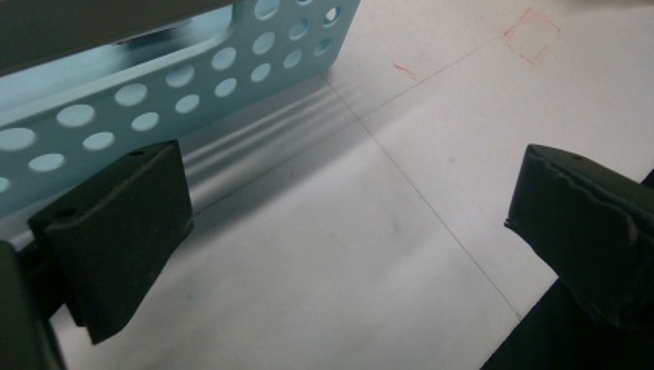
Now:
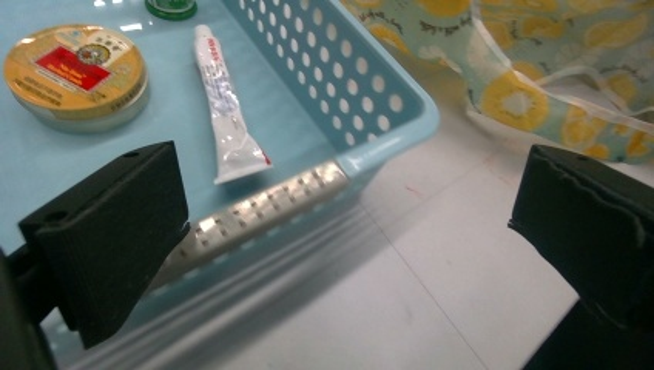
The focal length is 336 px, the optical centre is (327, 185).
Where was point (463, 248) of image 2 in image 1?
[471, 142]
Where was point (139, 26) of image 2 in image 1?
out of view
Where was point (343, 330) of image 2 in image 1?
[300, 247]
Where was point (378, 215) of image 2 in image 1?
[354, 99]
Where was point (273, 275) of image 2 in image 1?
[201, 175]
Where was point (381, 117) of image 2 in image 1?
out of view
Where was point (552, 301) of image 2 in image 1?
hidden
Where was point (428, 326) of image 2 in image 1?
[420, 239]
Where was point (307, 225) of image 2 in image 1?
[253, 112]
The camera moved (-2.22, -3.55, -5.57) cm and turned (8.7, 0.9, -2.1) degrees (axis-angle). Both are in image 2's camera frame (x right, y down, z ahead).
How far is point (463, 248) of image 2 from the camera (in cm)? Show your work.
Same point in image 1: (471, 142)
Lens distortion: small
Corrected for the turn = (471, 142) rotated by (-8.7, -0.9, 2.1) degrees = (464, 198)
Shift in y = 198 - 248 = -50 px
Pixels from centre = 198 - 185 = 13 px
Depth = (focal length * move down - pixels from centre * move ahead) / shift = (336 * (-3.55) - 13 * (-5.57)) / (-50) = (-1192.8 - (-72.41)) / (-50) = -1120.39 / (-50) = 22.4 cm
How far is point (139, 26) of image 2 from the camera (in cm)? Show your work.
Same point in image 1: out of view, so can't triangulate
Depth ~ 25.2 cm
